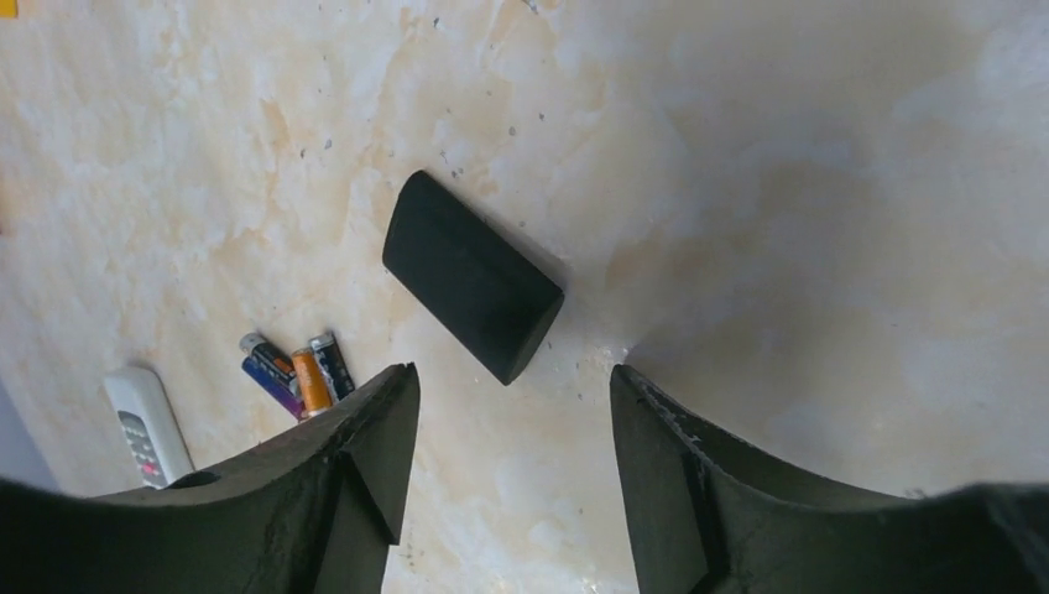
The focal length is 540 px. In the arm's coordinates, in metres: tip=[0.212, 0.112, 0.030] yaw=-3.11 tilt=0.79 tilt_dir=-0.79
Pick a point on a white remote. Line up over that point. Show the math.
White remote: at (147, 423)
Spot straight below the gripper: (540, 355)
Offset right in the picture ≈ -0.288 m
Offset up in the picture ≈ -0.117 m
Picture right, in the arm's axes = (cos(yaw), sin(yaw)) = (cos(-3.11), sin(-3.11)) = (-1.000, -0.032)
Picture up, in the arm's axes = (-sin(yaw), cos(yaw)) = (0.032, -1.000)
Move = offset right * picture right + offset up * picture up = -0.288 * (-1.000, -0.032) + (-0.117) * (0.032, -1.000) = (0.284, 0.126) m
Goal = tip + move = (0.212, 0.112) + (0.284, 0.126) = (0.496, 0.238) m
Distance to move = sqrt(0.284^2 + 0.126^2) = 0.311 m
Lined up to begin with (within 0.02 m)? 0.311 >= 0.02, so no
